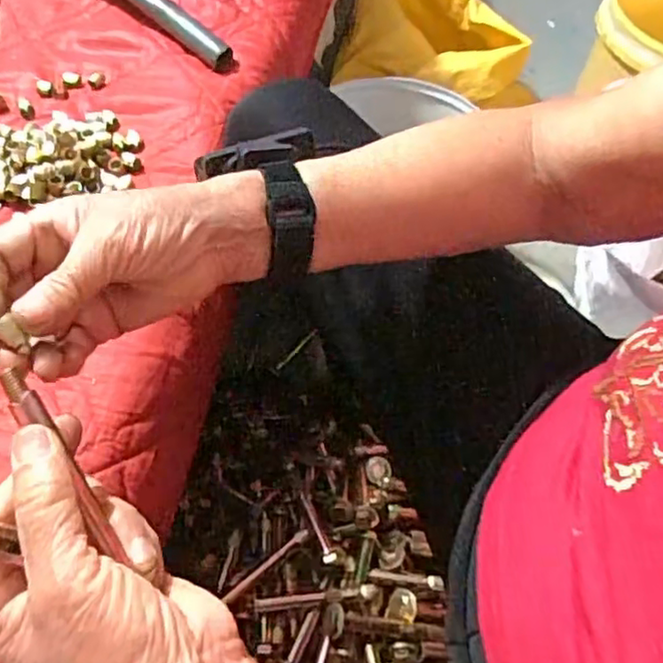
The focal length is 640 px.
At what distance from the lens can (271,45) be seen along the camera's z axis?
574mm

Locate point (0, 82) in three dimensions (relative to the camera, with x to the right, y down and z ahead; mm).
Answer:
(-292, -218, 506)

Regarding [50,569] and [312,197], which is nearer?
[50,569]

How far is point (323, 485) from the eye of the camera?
2.087ft

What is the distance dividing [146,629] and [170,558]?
395 millimetres

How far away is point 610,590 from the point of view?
0.280 meters

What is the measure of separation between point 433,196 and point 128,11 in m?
0.391

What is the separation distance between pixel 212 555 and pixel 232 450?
0.099 meters

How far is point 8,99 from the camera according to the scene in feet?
1.630

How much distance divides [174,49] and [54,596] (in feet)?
1.556

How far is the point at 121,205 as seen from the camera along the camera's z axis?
28.5cm

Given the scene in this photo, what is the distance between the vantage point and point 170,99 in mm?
505

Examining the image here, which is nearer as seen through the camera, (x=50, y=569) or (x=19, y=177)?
(x=50, y=569)

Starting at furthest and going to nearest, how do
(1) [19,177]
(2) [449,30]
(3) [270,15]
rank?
(2) [449,30], (3) [270,15], (1) [19,177]

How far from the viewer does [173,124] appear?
0.492 m

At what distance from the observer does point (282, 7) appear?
59.9 centimetres

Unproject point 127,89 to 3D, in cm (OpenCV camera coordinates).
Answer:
(-17.9, -21.2, 51.5)

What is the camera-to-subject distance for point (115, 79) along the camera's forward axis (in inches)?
20.59

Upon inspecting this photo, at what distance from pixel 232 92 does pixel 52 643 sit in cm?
42.8

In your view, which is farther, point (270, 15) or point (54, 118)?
point (270, 15)

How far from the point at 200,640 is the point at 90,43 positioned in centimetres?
50.9

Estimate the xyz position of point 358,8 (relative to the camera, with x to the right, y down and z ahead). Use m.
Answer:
(0.045, -0.567, 1.060)

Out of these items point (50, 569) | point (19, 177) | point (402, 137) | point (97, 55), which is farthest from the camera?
point (97, 55)
